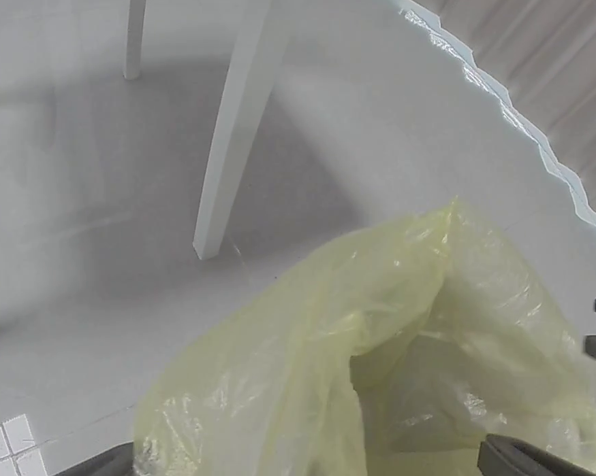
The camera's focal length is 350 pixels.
Point (413, 196) closer than point (71, 190)?
A) Yes
B) No
Answer: B)
How far from the camera would you say point (353, 2) is?
A) 30.6 cm
B) 47.2 cm
C) 73.0 cm
D) 112.9 cm
Answer: D)
Depth of point (30, 211) from the viewer?
A) 18.8 cm
B) 38.5 cm
Answer: B)
Okay, point (577, 291) versus point (216, 273): which one's closer to the camera?
A) point (577, 291)
B) point (216, 273)
Answer: B)
How far does the camera sit from point (292, 81)?
A) 37.5 cm
B) 70.8 cm
Answer: B)
how far away is point (577, 291) from point (413, 196)
A) 53.1 cm
B) 19.5 cm
C) 32.2 cm
Answer: A)
Not the pixel distance, the real one: how far is point (71, 190) from point (292, 81)?
A) 48.1 cm
B) 77.2 cm
C) 124.0 cm
D) 199.2 cm
Answer: A)
